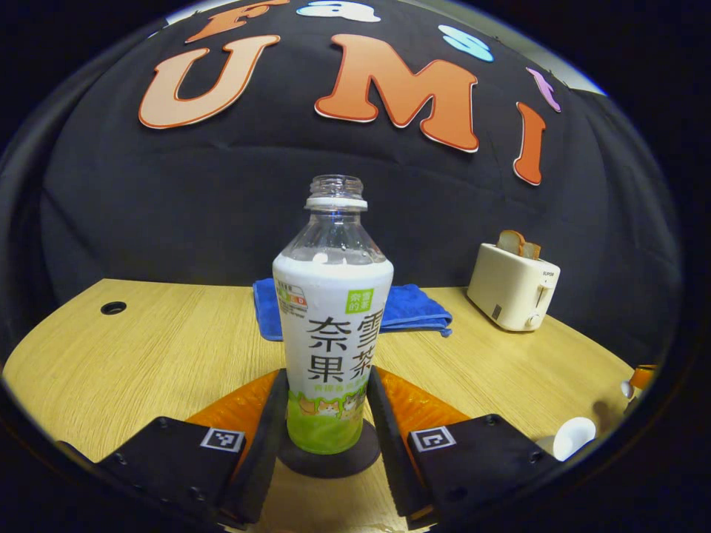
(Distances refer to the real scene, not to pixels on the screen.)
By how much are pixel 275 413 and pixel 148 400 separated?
20.3 cm

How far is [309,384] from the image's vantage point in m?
0.106

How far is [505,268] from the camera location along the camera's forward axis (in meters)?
0.437

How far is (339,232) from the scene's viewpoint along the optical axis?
0.334 feet

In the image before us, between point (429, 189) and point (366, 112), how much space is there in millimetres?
228

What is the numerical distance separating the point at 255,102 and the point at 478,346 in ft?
2.176

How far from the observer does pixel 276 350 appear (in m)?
0.296

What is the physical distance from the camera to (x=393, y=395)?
107 mm

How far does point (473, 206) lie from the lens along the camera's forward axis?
0.538 metres

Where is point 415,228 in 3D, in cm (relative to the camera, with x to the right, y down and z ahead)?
(13.9, -9.8, 52.2)

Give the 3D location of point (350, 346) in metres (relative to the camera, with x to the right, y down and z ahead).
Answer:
(-0.001, 0.040, 0.100)

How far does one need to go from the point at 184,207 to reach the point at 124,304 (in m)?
0.253

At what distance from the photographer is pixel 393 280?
1.874ft

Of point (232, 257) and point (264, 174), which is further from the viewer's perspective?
point (232, 257)

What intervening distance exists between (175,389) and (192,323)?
0.156 meters

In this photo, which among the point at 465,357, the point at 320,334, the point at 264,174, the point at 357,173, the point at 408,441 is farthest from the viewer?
the point at 357,173

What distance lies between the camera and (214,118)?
1.015 ft

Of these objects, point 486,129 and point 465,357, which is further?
point 486,129

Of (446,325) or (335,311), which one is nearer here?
(335,311)

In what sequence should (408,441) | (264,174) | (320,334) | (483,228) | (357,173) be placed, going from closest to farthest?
(408,441) → (320,334) → (264,174) → (357,173) → (483,228)

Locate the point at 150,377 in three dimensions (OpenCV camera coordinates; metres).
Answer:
(-0.234, 0.151, 0.168)

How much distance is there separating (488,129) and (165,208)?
30.90 inches

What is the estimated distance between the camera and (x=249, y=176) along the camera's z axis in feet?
1.261
